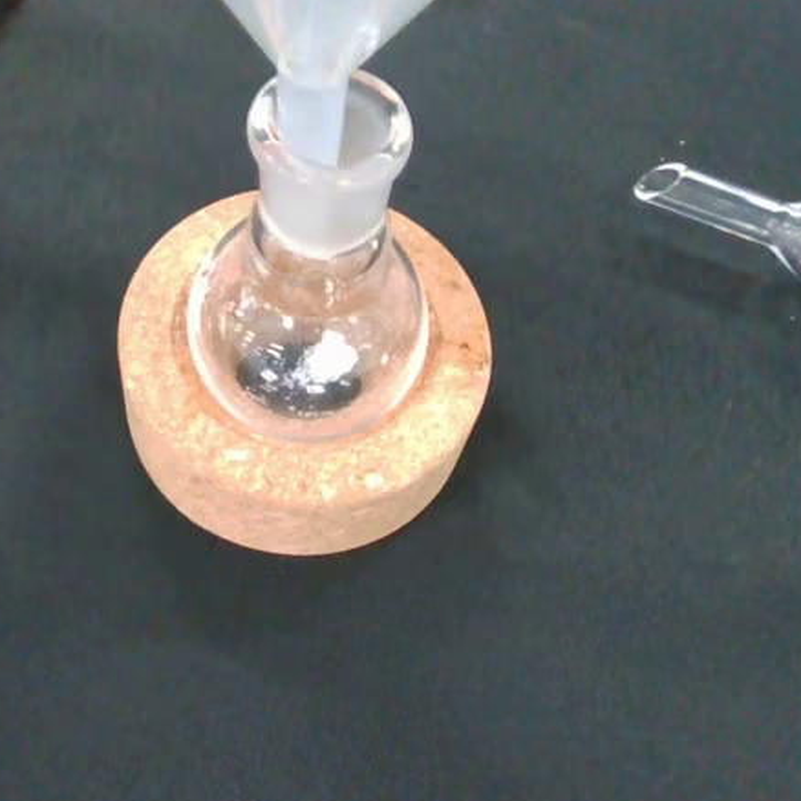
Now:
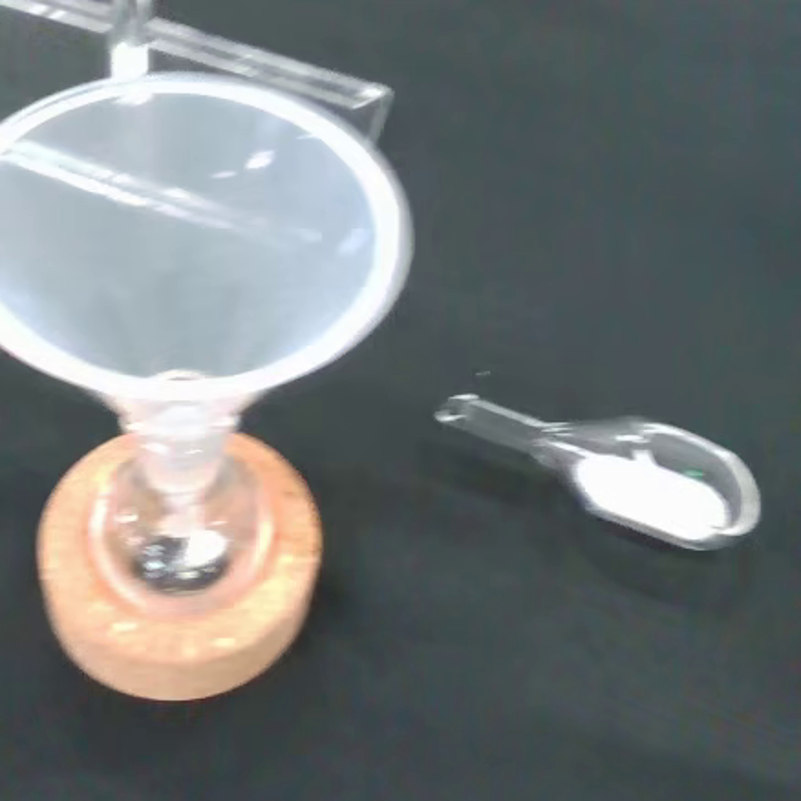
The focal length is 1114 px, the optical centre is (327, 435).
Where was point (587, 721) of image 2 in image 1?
out of view
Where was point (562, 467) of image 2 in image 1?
[800, 263]
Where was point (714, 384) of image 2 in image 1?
out of view
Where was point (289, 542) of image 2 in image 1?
[454, 348]
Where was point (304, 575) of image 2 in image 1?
[473, 392]
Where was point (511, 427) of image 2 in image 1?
[733, 207]
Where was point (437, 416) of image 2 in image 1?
[637, 191]
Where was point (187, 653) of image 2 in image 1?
[320, 493]
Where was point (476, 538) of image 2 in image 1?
[684, 354]
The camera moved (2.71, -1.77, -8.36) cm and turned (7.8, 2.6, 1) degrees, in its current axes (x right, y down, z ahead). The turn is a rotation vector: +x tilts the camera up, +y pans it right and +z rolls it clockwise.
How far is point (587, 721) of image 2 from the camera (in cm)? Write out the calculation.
Same point in image 1: out of view, so can't triangulate
Estimated depth ≈ 33.7 cm
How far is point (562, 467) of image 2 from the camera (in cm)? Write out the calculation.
Same point in image 1: (800, 263)
Lens distortion: small
Corrected for the turn = (800, 263) rotated by (-7.8, -2.6, -1) degrees = (735, 410)
Shift in x = 735 − 562 = 173 px
Pixels from centre = 735 − 327 = 408 px
Depth = (focal length × move right − pixels from centre × move ahead) ÷ shift = (1114 × 2.71 − 408 × (-8.36)) ÷ 173 = (3018.94 − (-3410.88)) ÷ 173 = 6429.82 ÷ 173 = 37.2 cm
